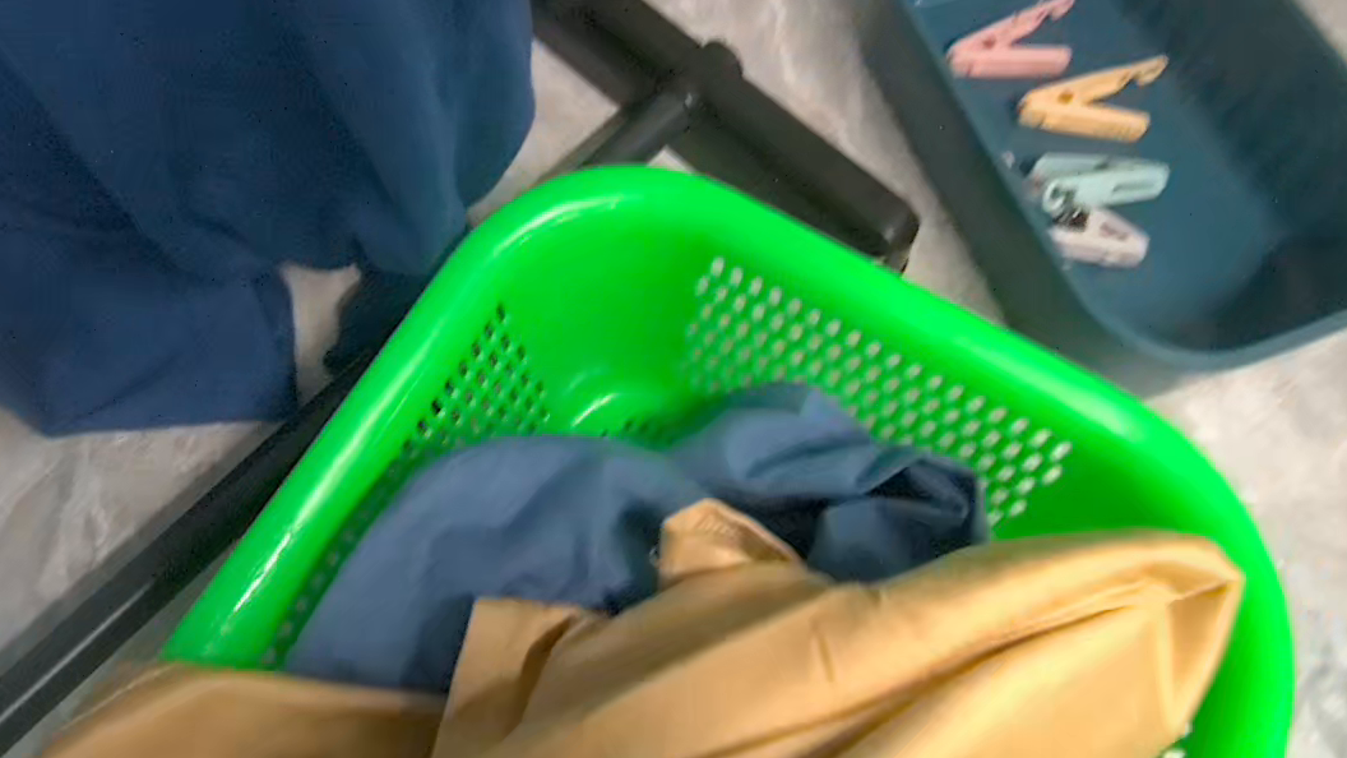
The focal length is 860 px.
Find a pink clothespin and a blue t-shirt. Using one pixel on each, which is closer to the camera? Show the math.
Pink clothespin: pixel (1000, 46), depth ≈ 43.2 cm
Blue t-shirt: pixel (523, 508), depth ≈ 24.1 cm
Comparison: 24.1 < 43.2
Answer: blue t-shirt
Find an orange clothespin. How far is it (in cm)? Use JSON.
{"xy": [1092, 98], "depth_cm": 42.8}
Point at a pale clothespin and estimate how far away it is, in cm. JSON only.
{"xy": [1105, 236], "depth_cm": 38.9}
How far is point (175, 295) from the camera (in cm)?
32.9
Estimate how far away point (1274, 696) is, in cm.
23.0
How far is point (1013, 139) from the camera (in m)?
0.419
